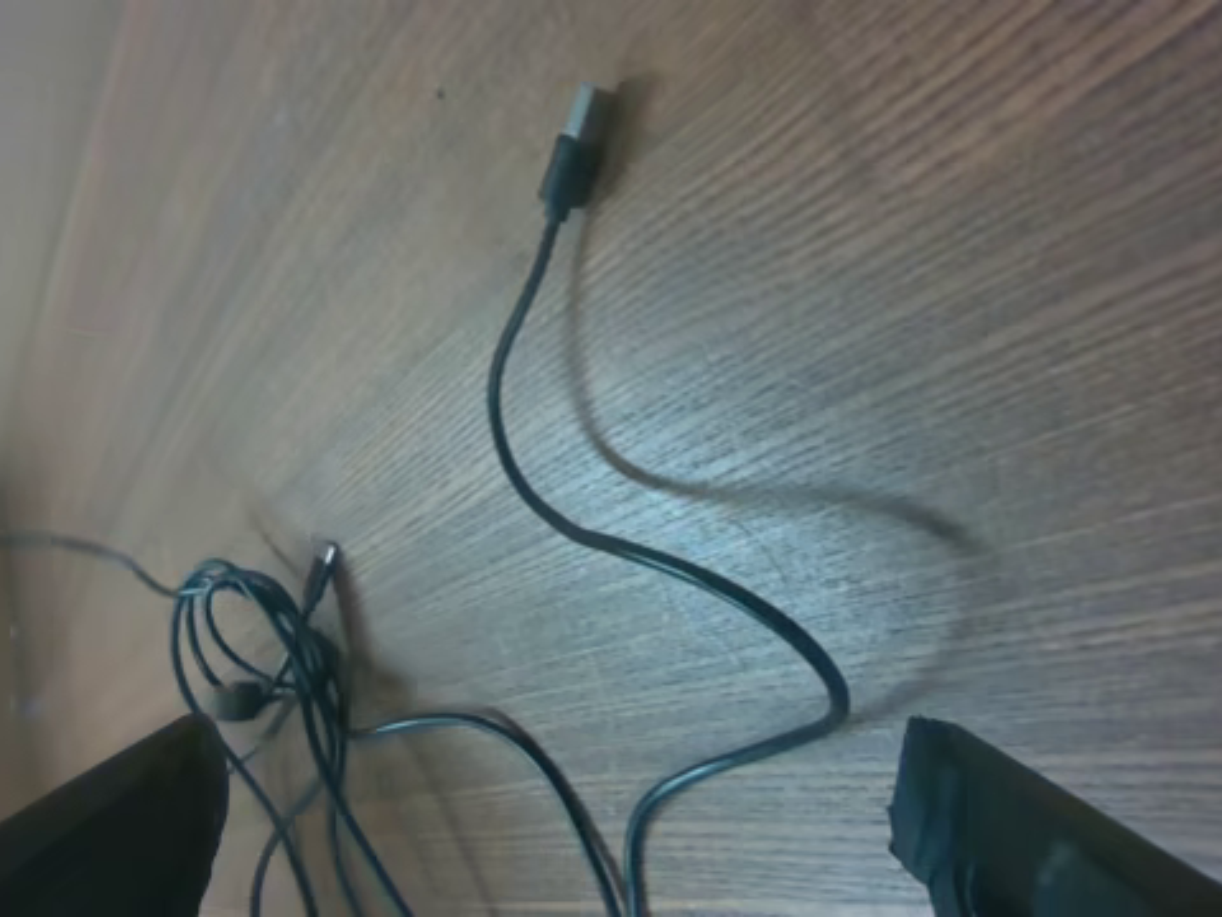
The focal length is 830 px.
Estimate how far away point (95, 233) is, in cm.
55.7
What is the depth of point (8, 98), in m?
0.527
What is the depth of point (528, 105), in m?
0.222
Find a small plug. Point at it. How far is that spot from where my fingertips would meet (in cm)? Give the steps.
Where the fingertips would meet: at (570, 759), depth ~ 9.5 cm
Small plug: at (576, 151), depth ~ 19.8 cm
Ahead = object depth - fingertip depth = 19.8 - 9.5 = 10.3 cm
Right of the fingertips ~ 0.1 cm
Down from the fingertips ~ -10.8 cm
Total distance = sqrt(ahead**2 + right**2 + down**2) = sqrt(10.3**2 + 0.1**2 + (-10.8)**2) = 14.9 cm
